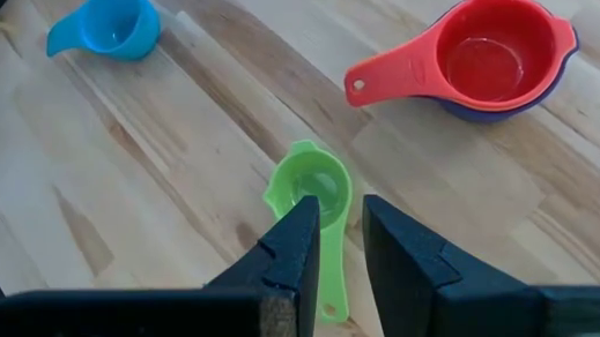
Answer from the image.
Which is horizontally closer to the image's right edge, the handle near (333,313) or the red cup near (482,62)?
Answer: the red cup
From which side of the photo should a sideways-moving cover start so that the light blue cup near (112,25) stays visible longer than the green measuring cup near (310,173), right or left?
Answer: right
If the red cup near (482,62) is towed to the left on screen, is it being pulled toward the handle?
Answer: yes
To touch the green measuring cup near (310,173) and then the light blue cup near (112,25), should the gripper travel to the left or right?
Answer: left
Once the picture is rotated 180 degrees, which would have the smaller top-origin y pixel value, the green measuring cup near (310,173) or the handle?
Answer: the handle
